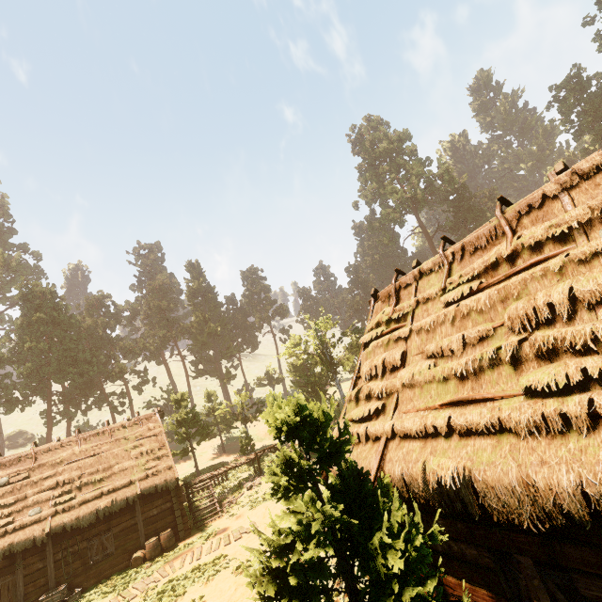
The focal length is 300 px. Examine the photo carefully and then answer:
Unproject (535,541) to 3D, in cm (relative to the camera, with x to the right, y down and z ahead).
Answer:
(332, 340, 425)

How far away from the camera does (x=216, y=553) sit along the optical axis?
14188mm

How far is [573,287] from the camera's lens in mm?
4895

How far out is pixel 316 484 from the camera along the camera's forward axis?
457 centimetres

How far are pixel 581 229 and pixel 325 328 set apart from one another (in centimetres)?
3309

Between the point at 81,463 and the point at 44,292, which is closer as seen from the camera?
the point at 81,463

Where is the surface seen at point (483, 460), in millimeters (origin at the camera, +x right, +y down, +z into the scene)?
(2747, 2394, 4520)

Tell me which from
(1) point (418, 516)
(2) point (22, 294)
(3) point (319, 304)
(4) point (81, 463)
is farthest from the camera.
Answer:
(3) point (319, 304)

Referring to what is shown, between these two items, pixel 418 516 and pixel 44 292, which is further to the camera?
pixel 44 292

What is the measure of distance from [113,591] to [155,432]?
8.52 m

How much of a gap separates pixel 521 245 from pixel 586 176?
169 cm

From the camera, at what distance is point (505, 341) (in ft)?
17.7

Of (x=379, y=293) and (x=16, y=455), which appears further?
(x=16, y=455)

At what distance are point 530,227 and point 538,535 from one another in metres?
5.67

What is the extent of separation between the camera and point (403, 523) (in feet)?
20.8

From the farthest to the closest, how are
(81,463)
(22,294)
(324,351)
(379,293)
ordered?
(22,294), (324,351), (81,463), (379,293)

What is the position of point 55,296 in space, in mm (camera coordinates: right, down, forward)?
(-35318, -608, 43219)

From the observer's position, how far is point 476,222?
5409cm

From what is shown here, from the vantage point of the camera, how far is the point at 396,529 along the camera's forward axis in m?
3.81

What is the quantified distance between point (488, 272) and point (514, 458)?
409 centimetres

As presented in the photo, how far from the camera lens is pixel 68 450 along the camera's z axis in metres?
19.5

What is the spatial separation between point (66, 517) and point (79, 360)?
31826mm

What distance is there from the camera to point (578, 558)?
386 cm
